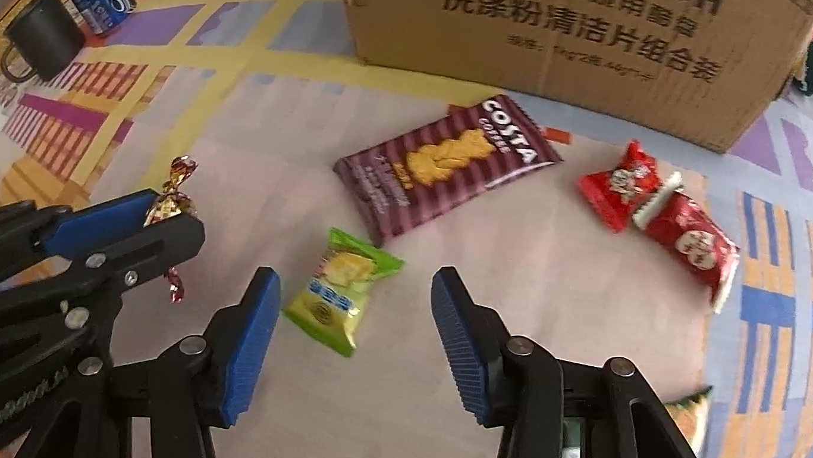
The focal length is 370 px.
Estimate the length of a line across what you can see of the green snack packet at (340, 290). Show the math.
Physical size ≈ 4.2 cm
Edges: (314, 338), (368, 243)
Size in pixels = √((368 - 314)² + (338 - 243)²) = 109 px
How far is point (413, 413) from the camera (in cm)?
11.0
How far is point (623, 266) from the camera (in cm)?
11.9
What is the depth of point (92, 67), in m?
0.30
